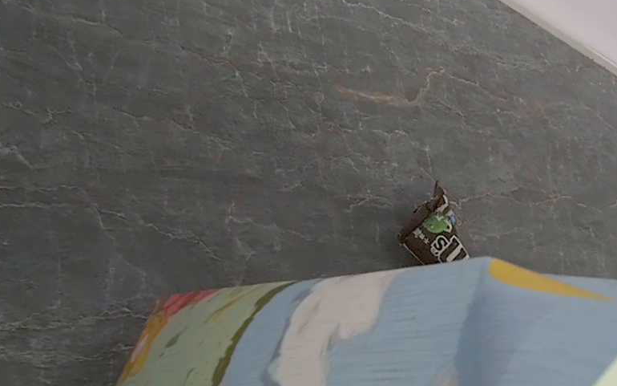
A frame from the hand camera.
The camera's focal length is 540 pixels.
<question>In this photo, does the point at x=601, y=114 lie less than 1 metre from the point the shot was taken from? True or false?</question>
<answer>True</answer>
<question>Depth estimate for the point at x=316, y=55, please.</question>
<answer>~46.2 centimetres</answer>
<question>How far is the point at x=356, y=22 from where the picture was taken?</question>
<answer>~49.1 centimetres</answer>
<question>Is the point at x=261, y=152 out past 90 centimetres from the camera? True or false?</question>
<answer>False</answer>
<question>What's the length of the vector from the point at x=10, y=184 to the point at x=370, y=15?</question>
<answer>~29.9 centimetres</answer>
